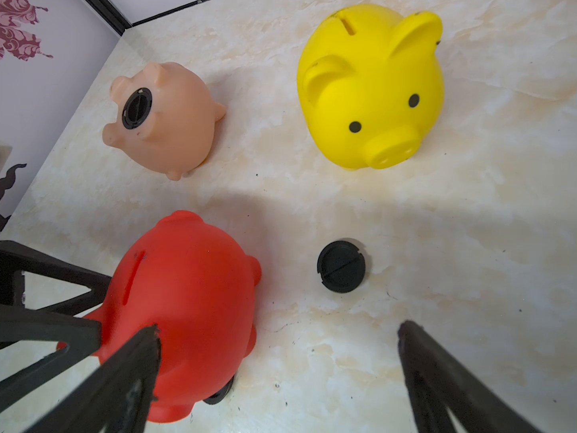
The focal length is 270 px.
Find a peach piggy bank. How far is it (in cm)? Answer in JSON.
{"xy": [169, 113], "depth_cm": 26.8}
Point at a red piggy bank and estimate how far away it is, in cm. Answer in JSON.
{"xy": [185, 279], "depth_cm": 16.6}
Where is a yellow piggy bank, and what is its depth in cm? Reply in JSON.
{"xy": [371, 81], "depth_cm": 16.6}
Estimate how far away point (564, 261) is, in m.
0.162
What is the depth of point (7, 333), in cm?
13.2
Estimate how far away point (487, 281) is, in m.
0.173
